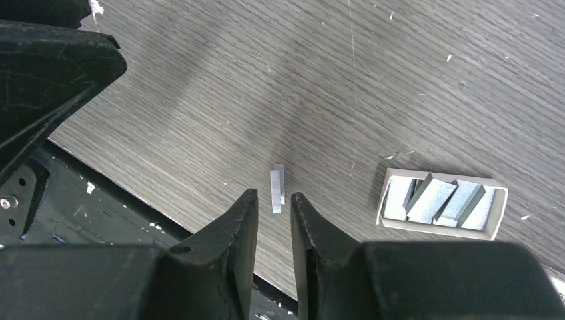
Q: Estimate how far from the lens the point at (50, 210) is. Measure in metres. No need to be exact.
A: About 0.22 m
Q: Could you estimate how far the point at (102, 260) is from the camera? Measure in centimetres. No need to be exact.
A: About 3 cm
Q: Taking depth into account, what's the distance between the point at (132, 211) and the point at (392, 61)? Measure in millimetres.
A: About 192 mm
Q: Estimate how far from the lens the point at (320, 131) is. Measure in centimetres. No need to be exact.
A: About 16 cm
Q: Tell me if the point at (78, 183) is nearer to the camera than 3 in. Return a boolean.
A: False
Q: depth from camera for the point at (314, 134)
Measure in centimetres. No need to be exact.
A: About 16 cm
